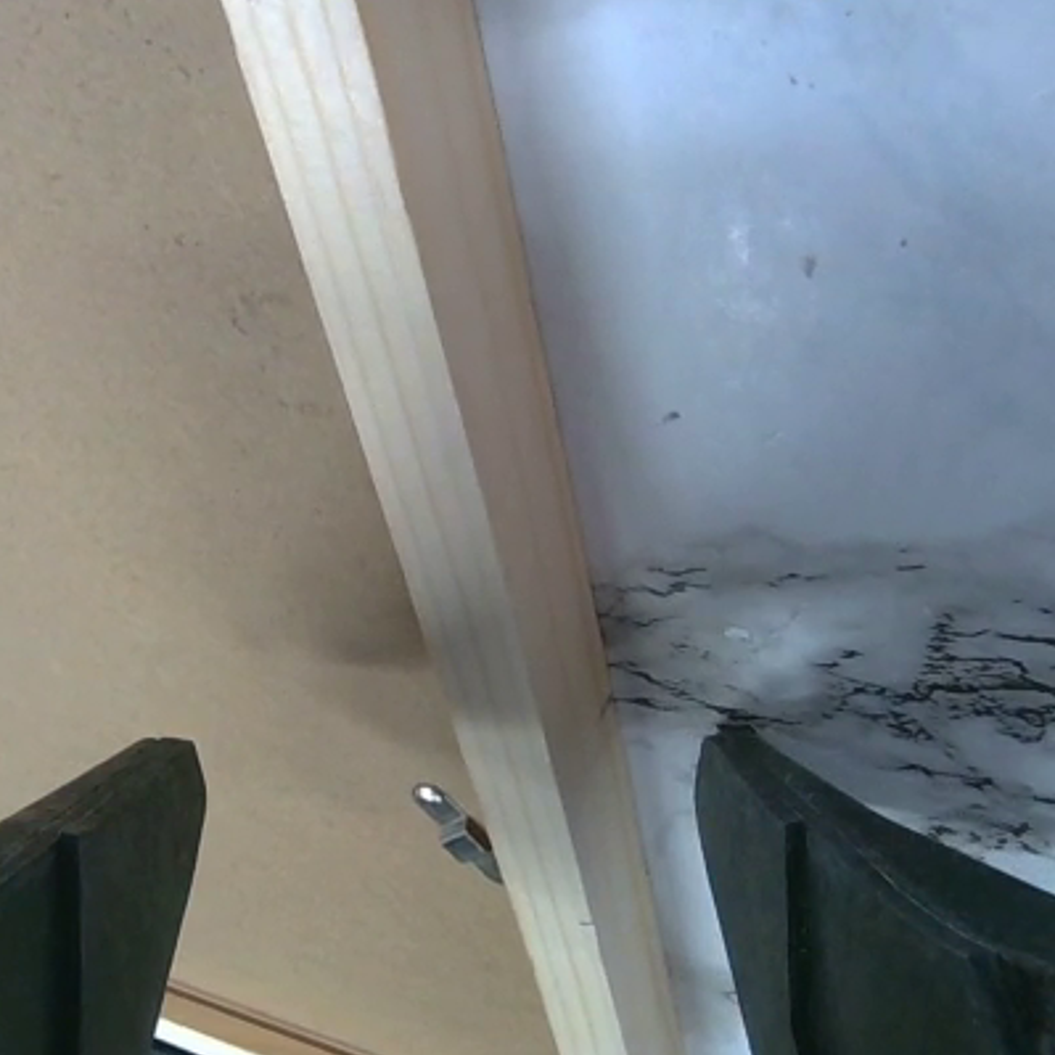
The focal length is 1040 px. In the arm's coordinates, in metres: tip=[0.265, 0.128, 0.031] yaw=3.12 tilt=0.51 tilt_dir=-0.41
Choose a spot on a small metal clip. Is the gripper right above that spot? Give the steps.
Small metal clip: at (464, 834)
Going straight down, the gripper lands at: (455, 749)
Offset right in the picture ≈ -0.006 m
Offset up in the picture ≈ -0.036 m
Picture right, in the arm's axes = (cos(yaw), sin(yaw)) = (cos(3.12), sin(3.12)) = (-1.000, 0.022)
Picture up, in the arm's axes = (-sin(yaw), cos(yaw)) = (-0.022, -1.000)
Move = offset right × picture right + offset up × picture up = -0.006 × (-1.000, 0.022) + (-0.036) × (-0.022, -1.000) = (0.007, 0.036) m
Target = tip + move = (0.265, 0.128) + (0.007, 0.036) = (0.272, 0.164) m
Length of the move = √(0.007² + 0.036²) = 0.037 m
Lined up (within 0.02 m)? 0.037 ≥ 0.02, so no
